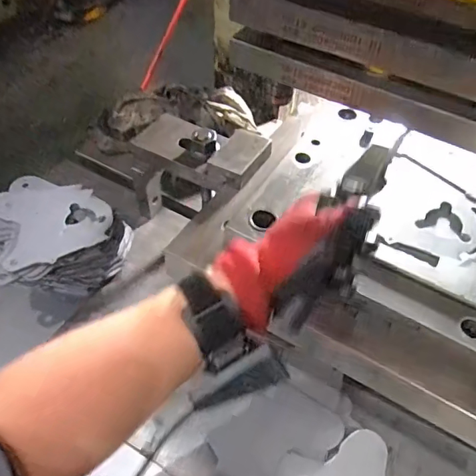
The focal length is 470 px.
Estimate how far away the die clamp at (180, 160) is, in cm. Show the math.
Opposite edges: (130, 141), (260, 167)
Real size ≈ 17.9 cm
Apparent size = sqrt((260 - 130)^2 + (167 - 141)^2) = 133 px
Distance from the camera = focal length * real size / apparent size = 470 * 17.9 / 133 = 63.3 cm
